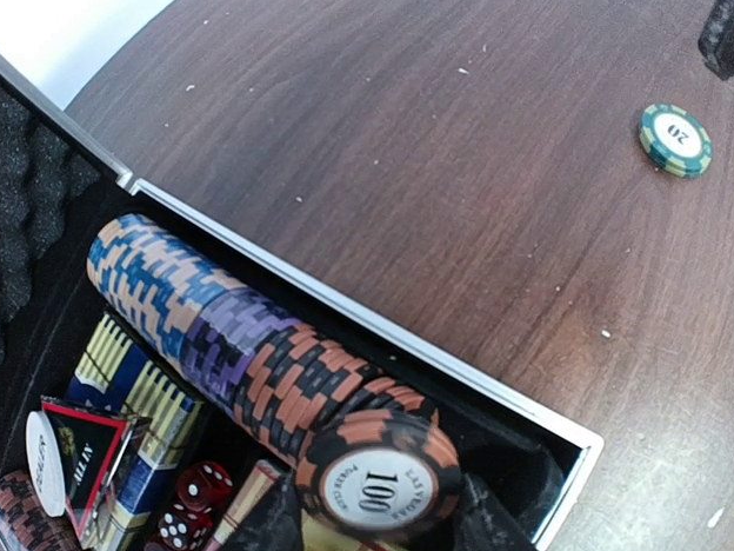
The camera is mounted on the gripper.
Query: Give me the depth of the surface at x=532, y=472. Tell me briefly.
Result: The surface at x=532, y=472 sits about 9.2 centimetres away.
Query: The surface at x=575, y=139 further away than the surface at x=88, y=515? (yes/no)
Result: yes
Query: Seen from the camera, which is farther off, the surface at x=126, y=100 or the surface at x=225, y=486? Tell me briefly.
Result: The surface at x=126, y=100 sits farther back.
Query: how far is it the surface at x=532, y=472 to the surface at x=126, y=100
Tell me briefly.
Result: approx 33.1 centimetres
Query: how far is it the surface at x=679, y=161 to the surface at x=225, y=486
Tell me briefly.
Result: The distance is about 23.2 centimetres.
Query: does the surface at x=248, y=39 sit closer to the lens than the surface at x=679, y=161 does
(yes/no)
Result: no
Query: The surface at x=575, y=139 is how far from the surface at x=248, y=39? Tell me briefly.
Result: The distance is about 21.6 centimetres.
